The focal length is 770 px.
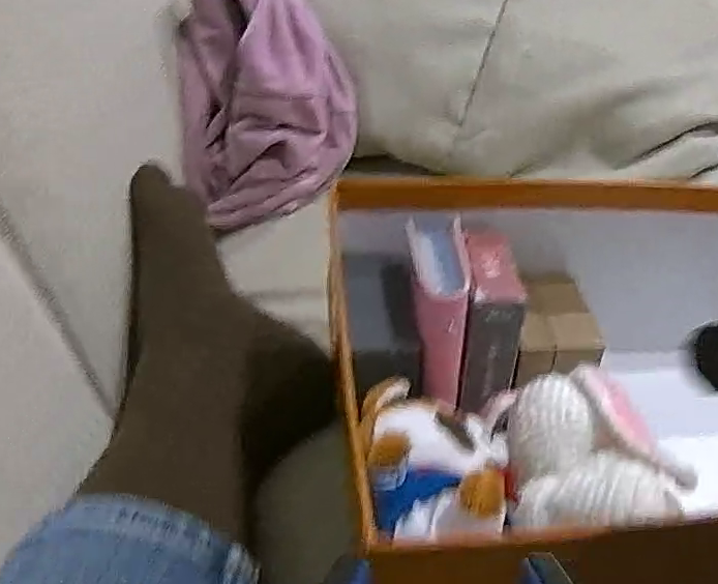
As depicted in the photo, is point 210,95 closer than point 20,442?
No

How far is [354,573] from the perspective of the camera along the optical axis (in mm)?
118

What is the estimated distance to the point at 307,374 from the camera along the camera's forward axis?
388 mm

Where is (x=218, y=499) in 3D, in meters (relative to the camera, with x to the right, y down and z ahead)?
(-0.055, 0.079, 0.289)

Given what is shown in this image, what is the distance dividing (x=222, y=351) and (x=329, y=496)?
8.7 centimetres

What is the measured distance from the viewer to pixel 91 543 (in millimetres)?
231

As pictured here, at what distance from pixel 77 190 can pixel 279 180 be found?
0.517 ft

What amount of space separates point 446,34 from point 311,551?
1.241ft

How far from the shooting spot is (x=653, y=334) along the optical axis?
15.81 inches

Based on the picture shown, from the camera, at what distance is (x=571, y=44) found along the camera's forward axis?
532 mm

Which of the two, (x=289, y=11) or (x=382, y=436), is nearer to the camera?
(x=382, y=436)

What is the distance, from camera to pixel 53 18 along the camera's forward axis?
1.388 ft

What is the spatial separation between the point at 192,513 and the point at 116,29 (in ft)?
1.12

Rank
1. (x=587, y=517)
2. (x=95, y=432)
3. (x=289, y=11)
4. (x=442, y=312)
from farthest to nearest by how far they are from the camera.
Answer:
(x=289, y=11) > (x=95, y=432) > (x=442, y=312) > (x=587, y=517)

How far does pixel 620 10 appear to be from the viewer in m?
0.54

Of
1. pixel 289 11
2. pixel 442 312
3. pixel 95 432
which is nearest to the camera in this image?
pixel 442 312

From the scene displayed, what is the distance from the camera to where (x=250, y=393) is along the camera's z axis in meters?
0.36

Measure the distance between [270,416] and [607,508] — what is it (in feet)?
0.59

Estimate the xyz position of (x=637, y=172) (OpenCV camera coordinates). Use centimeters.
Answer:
(19.8, -9.0, 52.9)

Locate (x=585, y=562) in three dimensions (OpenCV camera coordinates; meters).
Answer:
(0.060, 0.072, 0.191)

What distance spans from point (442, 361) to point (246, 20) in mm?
335

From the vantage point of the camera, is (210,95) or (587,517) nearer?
(587,517)

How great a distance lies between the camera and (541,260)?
365 mm
